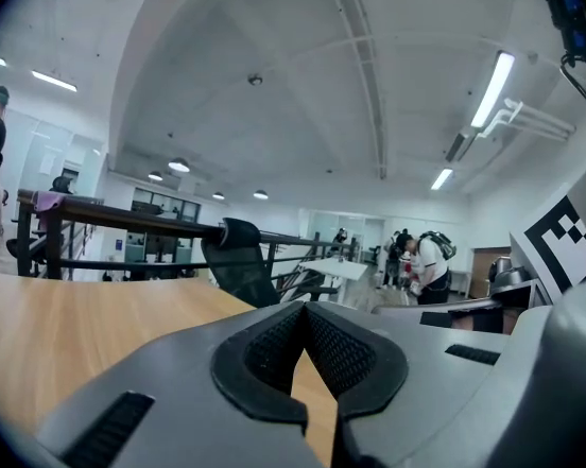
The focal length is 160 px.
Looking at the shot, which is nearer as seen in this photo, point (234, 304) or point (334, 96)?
point (234, 304)

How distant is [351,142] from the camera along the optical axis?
3.493 meters

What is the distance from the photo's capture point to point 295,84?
83.54 inches

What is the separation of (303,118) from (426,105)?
2413mm

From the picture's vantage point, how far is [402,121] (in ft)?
7.677

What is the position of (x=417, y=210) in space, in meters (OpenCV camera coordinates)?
(4.117, -0.727, 4.447)

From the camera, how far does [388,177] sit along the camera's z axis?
187.93 inches

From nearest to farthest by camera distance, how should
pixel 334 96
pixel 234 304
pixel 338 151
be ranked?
pixel 234 304
pixel 334 96
pixel 338 151

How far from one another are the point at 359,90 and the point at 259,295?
129.40 inches

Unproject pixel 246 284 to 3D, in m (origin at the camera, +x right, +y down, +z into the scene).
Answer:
(-0.272, 0.302, 0.915)

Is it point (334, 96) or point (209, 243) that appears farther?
point (334, 96)

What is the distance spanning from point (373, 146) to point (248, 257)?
405.6cm

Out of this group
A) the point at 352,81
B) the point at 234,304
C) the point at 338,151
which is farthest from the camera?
the point at 338,151

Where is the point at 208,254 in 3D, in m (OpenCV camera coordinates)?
(-0.414, 0.102, 0.742)

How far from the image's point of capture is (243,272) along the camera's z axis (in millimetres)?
938

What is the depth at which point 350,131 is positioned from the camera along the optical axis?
309.3 centimetres

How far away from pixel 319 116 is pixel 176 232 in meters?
3.408

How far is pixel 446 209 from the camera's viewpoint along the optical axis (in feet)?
13.057

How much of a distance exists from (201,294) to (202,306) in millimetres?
101

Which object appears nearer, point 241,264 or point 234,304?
point 234,304

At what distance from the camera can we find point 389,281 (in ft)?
12.767

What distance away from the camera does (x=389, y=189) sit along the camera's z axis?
4.800 m

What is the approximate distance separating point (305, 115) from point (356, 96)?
3.600 ft
